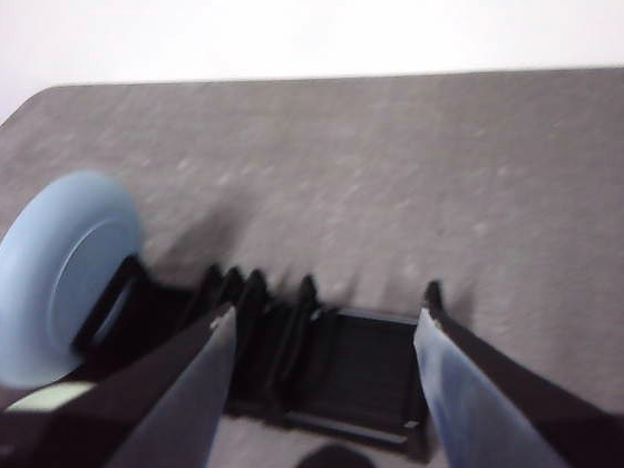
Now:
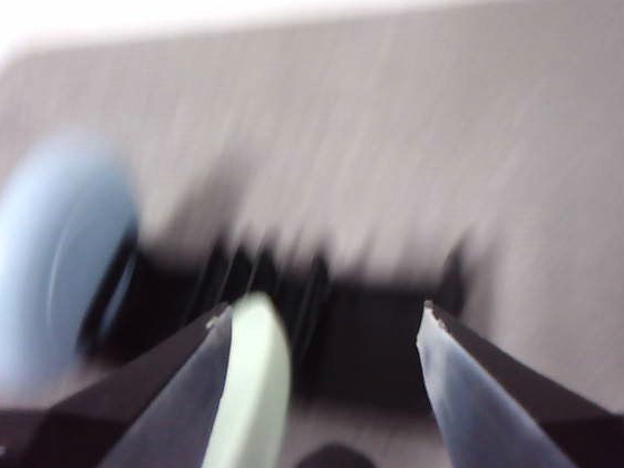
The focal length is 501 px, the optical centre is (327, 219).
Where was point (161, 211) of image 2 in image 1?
[160, 243]
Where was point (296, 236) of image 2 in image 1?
[286, 271]
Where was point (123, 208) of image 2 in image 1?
[127, 234]
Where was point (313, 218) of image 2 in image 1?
[303, 257]
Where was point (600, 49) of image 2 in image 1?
[575, 120]
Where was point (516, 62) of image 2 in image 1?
[499, 128]
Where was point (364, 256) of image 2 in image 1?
[349, 293]
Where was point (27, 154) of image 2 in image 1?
[40, 183]
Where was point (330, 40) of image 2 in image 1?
[332, 98]
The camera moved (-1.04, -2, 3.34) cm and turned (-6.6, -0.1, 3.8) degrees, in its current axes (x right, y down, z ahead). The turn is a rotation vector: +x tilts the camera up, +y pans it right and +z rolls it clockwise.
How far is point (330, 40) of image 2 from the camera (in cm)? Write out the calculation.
Match in image 1: (332, 98)
Lens distortion: small
With the camera's turn undone = (332, 98) rotated by (6.6, 0.1, -3.8) degrees = (323, 35)
Disparity in x = 323 - 330 = -7 px, too small to triangulate
Estimated depth: about 65.8 cm
